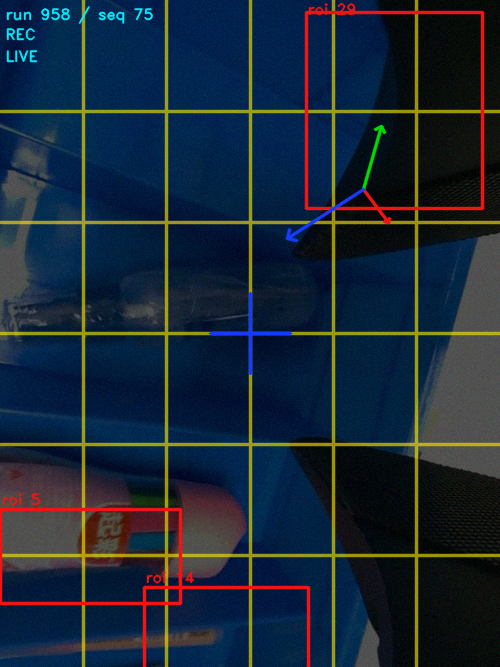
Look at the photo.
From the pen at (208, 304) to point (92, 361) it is 6 centimeters.
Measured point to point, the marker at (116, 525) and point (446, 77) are 17 centimeters apart.
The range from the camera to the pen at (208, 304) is 18 centimeters.
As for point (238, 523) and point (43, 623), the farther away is point (238, 523).
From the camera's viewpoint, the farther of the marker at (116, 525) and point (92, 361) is point (92, 361).
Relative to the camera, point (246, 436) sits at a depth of 17 centimeters.
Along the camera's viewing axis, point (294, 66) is 18 centimeters out.
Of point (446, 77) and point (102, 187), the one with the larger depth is point (102, 187).
